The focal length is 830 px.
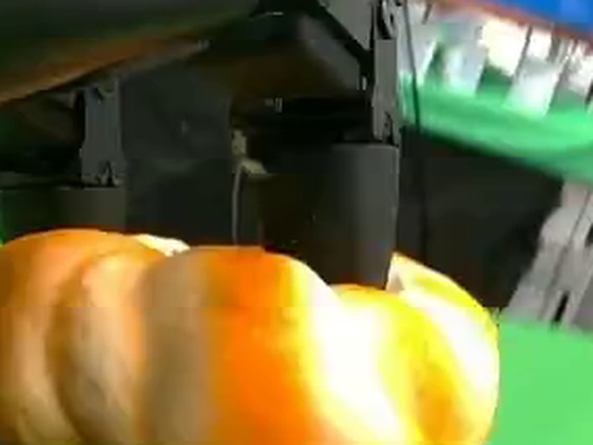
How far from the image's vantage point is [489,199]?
36.95 inches

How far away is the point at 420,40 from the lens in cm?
93.5

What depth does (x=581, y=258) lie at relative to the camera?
96.0 cm

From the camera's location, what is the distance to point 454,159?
919mm

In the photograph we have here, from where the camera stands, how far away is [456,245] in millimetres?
956
